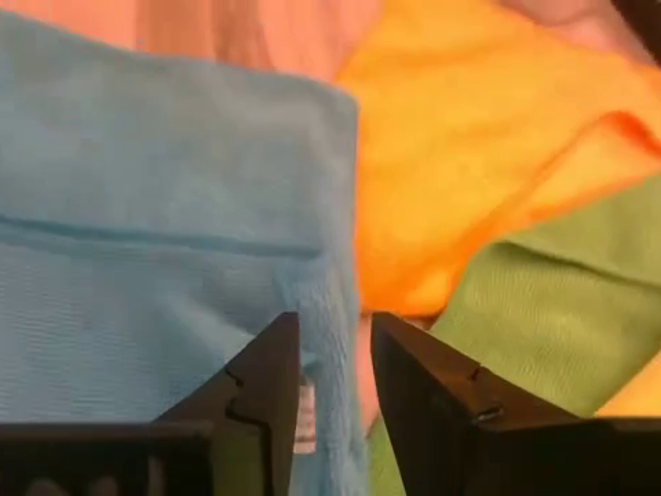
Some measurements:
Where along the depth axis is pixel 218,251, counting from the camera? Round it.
about 19 centimetres
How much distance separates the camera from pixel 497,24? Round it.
about 33 centimetres
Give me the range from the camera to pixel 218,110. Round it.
about 23 centimetres
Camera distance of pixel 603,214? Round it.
about 24 centimetres
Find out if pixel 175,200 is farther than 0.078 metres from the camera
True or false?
true
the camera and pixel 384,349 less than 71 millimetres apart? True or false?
false
